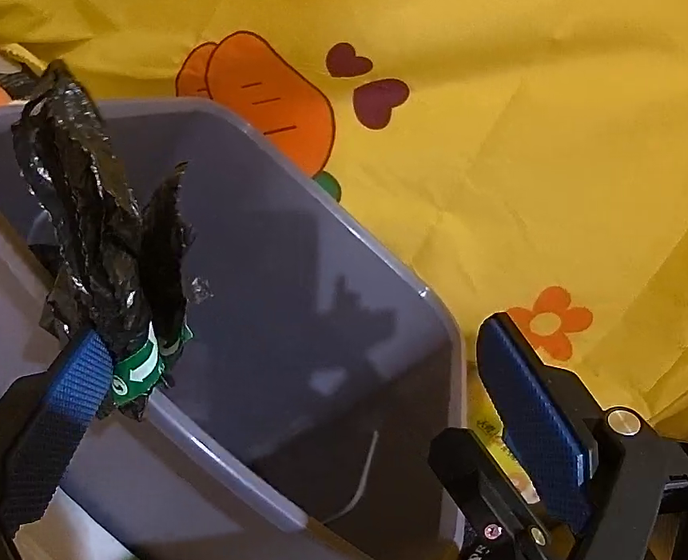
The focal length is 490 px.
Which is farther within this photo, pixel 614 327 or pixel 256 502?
pixel 614 327

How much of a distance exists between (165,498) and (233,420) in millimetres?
222

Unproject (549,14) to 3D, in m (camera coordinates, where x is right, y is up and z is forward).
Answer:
(0.162, 0.191, 0.305)

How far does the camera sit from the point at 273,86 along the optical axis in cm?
38.1

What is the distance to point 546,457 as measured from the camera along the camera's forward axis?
85 mm

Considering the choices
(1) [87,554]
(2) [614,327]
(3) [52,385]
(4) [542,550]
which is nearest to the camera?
(3) [52,385]

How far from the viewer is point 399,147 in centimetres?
40.1

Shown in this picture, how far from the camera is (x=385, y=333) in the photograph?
1.116 feet

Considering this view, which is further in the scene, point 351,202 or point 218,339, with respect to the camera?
point 351,202

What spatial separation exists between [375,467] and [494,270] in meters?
0.23

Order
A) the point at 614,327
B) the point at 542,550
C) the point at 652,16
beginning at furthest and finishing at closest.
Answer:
the point at 614,327
the point at 652,16
the point at 542,550

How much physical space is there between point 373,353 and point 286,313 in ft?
0.23

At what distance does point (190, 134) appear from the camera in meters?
0.29

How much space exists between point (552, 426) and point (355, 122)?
0.36 metres

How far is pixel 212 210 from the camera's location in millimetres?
329

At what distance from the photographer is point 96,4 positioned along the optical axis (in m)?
0.36

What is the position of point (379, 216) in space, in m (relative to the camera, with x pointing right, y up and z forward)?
(0.032, 0.057, 0.434)

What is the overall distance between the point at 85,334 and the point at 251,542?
0.277 ft

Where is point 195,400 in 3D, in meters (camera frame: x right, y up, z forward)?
(-0.112, -0.096, 0.358)

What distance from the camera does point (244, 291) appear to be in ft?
1.15

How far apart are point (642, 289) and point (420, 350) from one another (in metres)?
0.22

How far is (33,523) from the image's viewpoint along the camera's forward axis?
13.6 centimetres

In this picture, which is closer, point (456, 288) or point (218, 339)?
point (218, 339)
